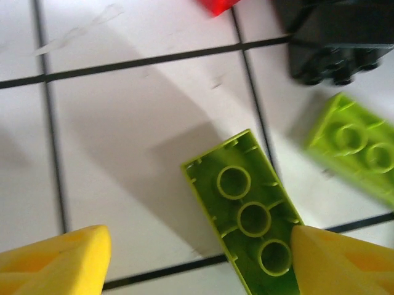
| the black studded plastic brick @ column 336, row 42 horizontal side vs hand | Right. |
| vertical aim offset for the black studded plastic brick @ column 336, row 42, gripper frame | Up 68 mm. |
